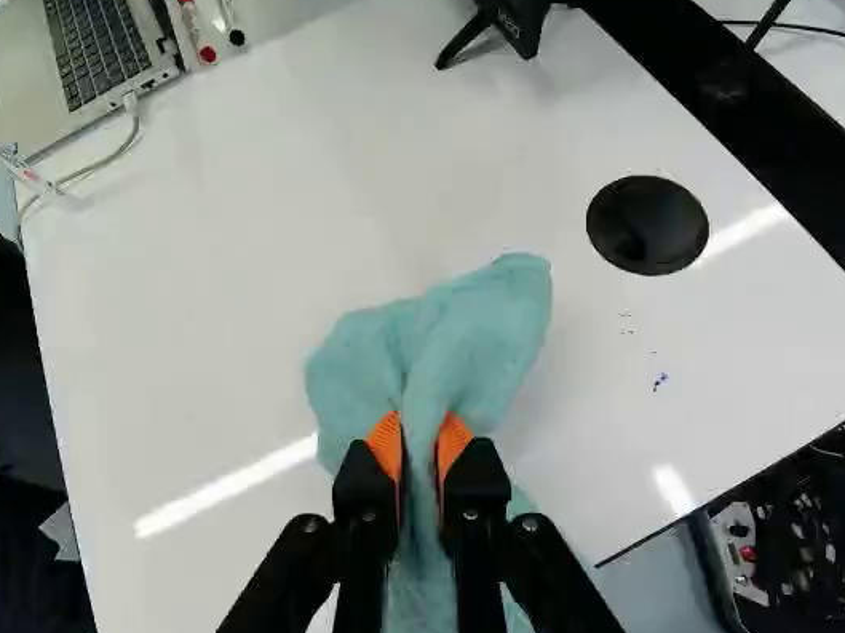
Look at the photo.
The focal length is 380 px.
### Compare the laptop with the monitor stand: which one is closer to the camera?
monitor stand

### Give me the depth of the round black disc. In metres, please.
0.292

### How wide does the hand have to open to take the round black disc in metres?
0.090

